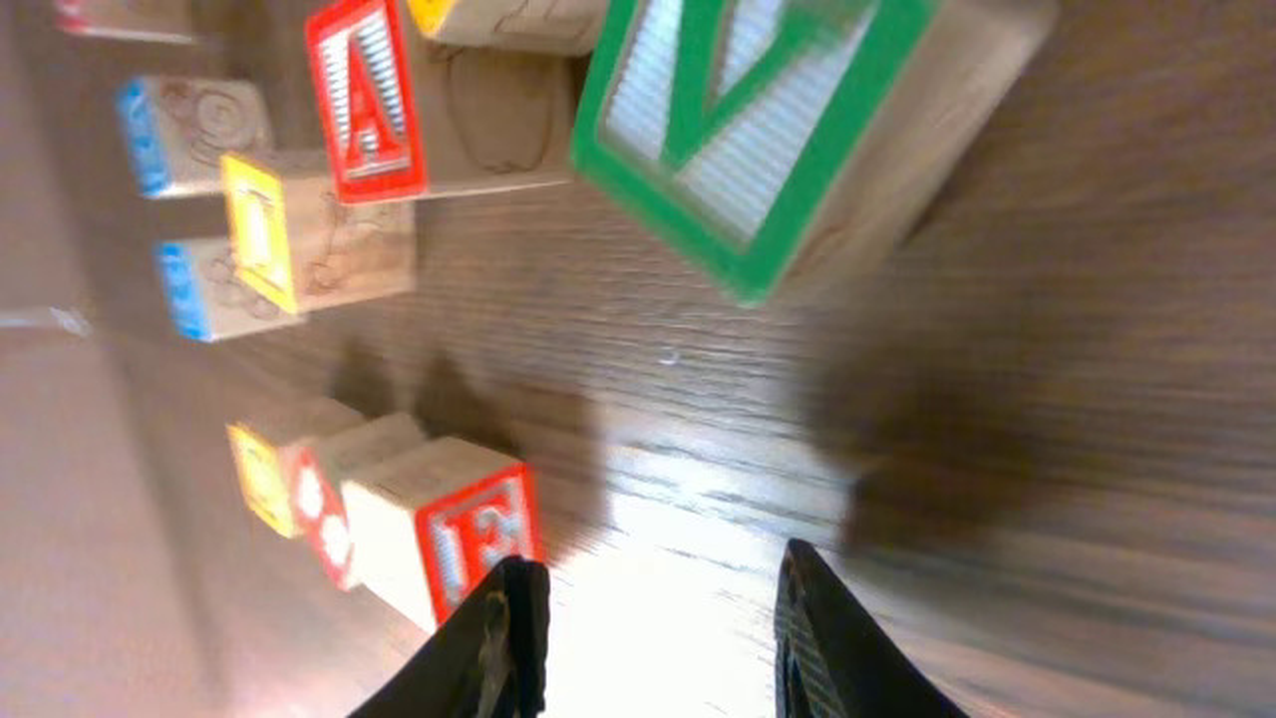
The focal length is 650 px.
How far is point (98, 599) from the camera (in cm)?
52.8
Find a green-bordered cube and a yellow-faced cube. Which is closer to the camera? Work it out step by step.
Green-bordered cube: pixel (782, 120), depth ~ 5.5 cm
Yellow-faced cube: pixel (325, 252), depth ~ 14.3 cm
Comparison: 5.5 < 14.3
Answer: green-bordered cube
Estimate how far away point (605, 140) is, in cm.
6.8
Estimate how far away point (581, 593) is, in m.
0.149
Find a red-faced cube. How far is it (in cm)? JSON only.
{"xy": [441, 507], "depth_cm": 13.4}
